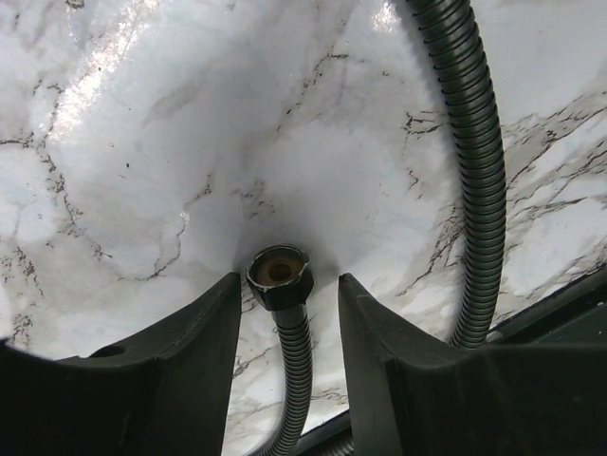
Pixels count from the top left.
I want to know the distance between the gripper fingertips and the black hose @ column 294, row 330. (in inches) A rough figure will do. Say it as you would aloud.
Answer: One inch.
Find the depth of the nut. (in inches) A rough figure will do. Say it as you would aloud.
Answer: Six inches.
